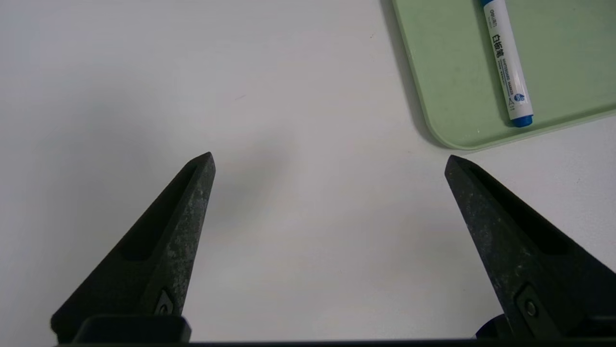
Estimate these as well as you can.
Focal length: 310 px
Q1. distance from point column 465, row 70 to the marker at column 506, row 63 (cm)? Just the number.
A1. 3.0

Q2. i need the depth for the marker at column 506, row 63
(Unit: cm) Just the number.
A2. 25.3

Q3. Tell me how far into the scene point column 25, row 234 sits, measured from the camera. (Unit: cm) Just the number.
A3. 26.4

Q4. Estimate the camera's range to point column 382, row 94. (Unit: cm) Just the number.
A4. 26.9

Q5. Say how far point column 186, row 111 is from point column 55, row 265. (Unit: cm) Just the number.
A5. 17.3

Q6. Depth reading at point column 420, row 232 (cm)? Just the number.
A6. 26.4

